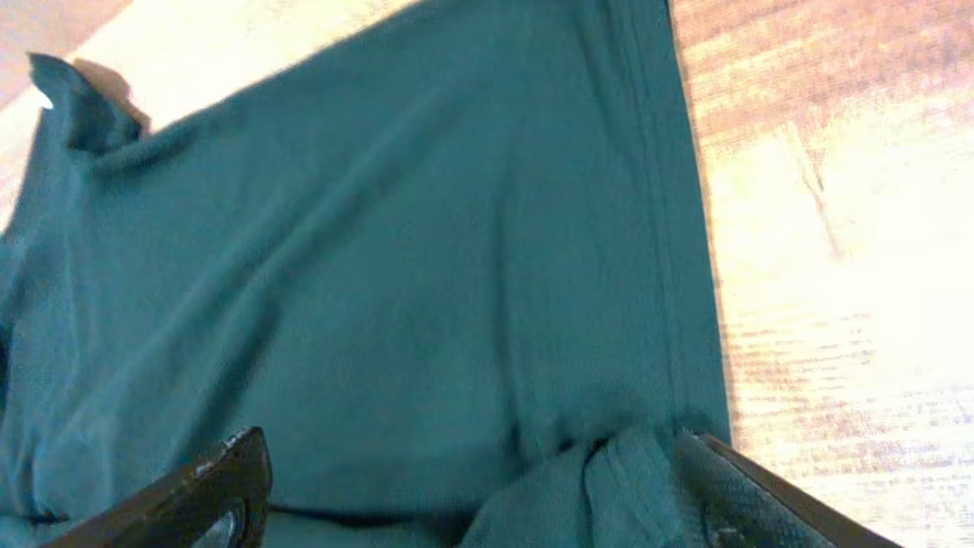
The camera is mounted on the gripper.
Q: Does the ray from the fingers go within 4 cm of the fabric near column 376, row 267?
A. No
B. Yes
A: A
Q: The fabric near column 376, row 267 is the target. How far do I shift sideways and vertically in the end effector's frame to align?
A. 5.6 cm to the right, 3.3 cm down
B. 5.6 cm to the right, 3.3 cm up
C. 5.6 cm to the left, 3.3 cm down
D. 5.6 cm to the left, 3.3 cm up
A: C
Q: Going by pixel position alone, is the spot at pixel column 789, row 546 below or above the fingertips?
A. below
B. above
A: A
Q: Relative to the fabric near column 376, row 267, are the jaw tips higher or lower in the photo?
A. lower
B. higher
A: A
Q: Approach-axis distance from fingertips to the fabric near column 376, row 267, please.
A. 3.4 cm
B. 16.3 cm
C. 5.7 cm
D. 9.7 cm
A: B
